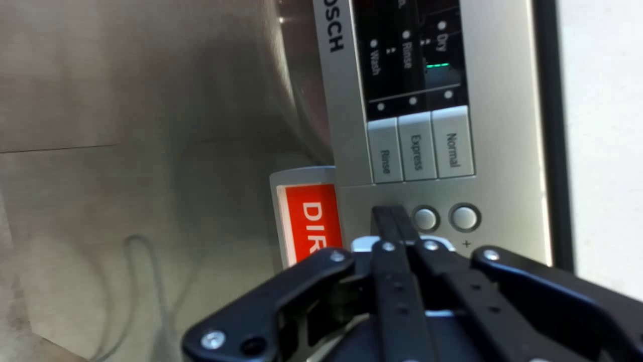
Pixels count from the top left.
### What's the z-distance of the red label at (313,221) from the camera? Use a full sentence.
Judging by eye, the red label at (313,221) is 22.3 cm from the camera.

### Point (424,320) vs point (428,63), which is nearer the lens? Use a full sentence.
Point (424,320) and point (428,63) differ in depth, and the closer of them is point (424,320).

### Find the distance between the control panel at (502,150) and the camera. Use a full sentence.
In this image, the depth of the control panel at (502,150) is roughly 15.6 cm.

### Point (595,179) — depth? Use a full sentence.
The estimated depth of point (595,179) from the camera is 14.4 cm.

### How much distance separates the camera from point (294,27)? Use a full sentence.
From where the picture was taken, point (294,27) is about 22.0 cm away.

### How much extra distance from the camera does point (325,157) have compared with point (393,181)? Use a full sentence.
Compared with point (393,181), point (325,157) is farther from the lens by 3.6 cm.

### How far is point (8,328) to point (424,320)? Use a full sentence.
The 3D distance between point (8,328) and point (424,320) comes to 80.3 cm.

### Find the distance between point (8,328) and the camera. Use a full sentence.
Relative to the camera, point (8,328) sits at a depth of 62.4 cm.

